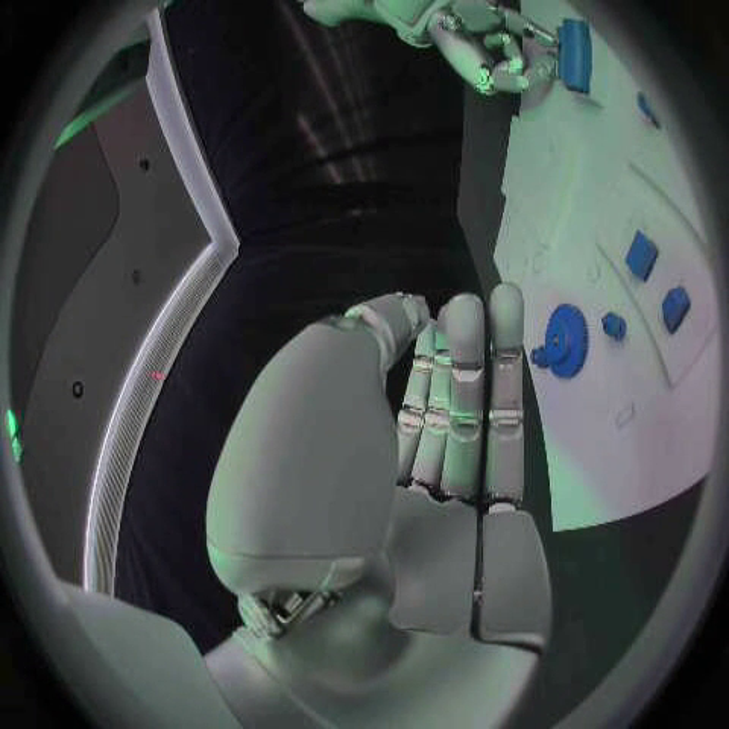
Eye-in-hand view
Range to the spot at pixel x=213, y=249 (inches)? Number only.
46.3
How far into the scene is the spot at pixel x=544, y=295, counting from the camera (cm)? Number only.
18.3
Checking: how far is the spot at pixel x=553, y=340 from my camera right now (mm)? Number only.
153
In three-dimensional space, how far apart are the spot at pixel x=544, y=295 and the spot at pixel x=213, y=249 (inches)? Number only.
69.4
